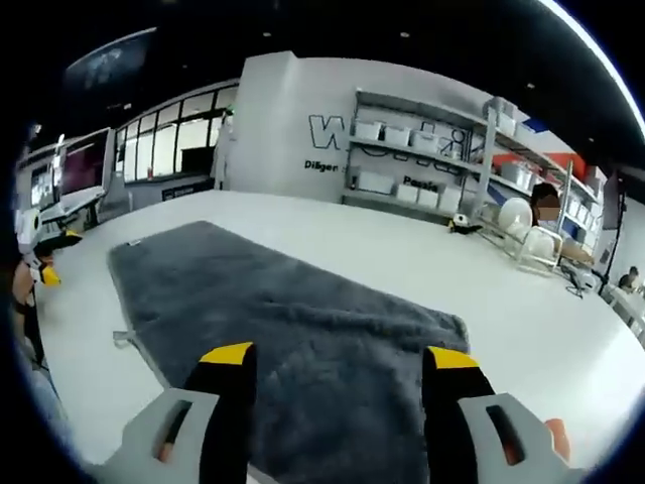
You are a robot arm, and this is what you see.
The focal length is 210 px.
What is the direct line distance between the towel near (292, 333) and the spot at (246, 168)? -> That's roughly 283.7 cm.
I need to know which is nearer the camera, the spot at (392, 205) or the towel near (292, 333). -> Should be the towel near (292, 333).
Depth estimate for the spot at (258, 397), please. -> 15.1 cm or so.
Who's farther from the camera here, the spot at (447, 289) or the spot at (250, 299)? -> The spot at (447, 289) is further.
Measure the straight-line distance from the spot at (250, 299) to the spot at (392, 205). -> approx 249.5 cm
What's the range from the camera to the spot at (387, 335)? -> About 25.1 cm from the camera.
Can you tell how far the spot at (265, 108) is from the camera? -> I'd estimate 220.7 cm.
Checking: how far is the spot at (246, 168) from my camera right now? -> It's roughly 253.5 cm from the lens.
